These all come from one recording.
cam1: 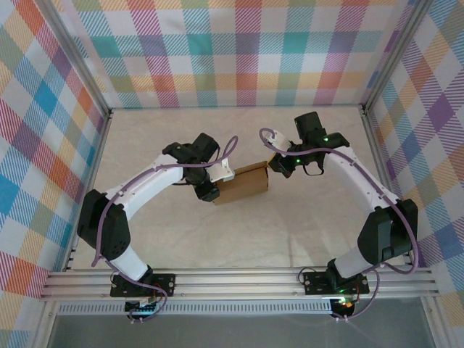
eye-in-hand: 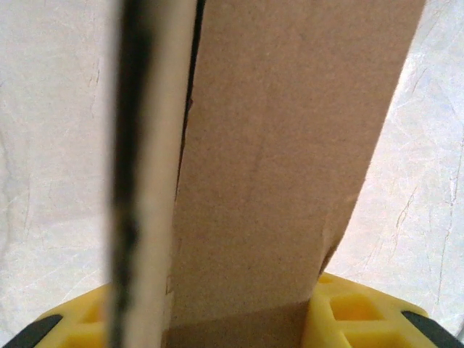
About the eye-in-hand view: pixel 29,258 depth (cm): 21.2
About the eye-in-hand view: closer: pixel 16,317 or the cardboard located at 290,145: cardboard located at 290,145
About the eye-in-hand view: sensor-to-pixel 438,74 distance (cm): 19.2
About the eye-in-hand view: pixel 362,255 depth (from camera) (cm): 21.5
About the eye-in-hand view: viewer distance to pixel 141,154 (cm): 20.0
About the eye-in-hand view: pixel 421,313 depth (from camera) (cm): 6.2
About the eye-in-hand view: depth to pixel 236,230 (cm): 6.3
